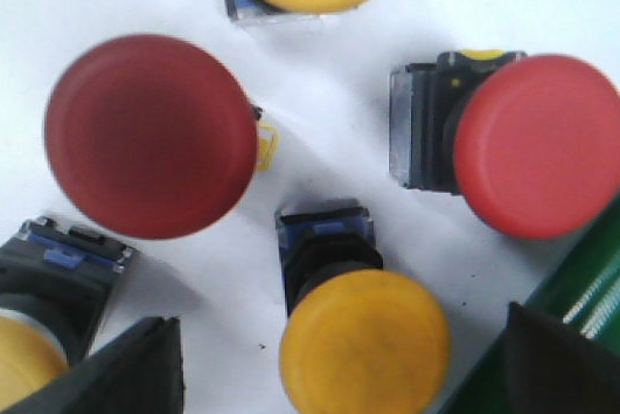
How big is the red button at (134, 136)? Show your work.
Physical size ~ 3.7 cm
Endpoints: (46, 136), (256, 136)
Apparent size = 256 - 46 = 210 px
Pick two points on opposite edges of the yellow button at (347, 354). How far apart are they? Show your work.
Physical size ~ 3.7 cm
Endpoints: (280, 354), (448, 354)
Apparent size = 448 - 280 = 168 px
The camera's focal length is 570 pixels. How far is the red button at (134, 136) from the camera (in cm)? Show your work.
Distance from the camera = focal length * physical size / apparent size = 570 * 3.7 / 210 = 10.0 cm
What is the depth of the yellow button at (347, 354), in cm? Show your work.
Distance from the camera = focal length * physical size / apparent size = 570 * 3.7 / 168 = 12.6 cm
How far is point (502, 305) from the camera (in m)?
0.21
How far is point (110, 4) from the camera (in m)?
0.17
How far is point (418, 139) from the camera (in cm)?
15.9
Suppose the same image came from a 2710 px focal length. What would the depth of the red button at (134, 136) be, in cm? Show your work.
Distance from the camera = focal length * physical size / apparent size = 2710 * 3.7 / 210 = 47.7 cm
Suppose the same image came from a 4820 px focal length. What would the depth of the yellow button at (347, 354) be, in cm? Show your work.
Distance from the camera = focal length * physical size / apparent size = 4820 * 3.7 / 168 = 106.2 cm
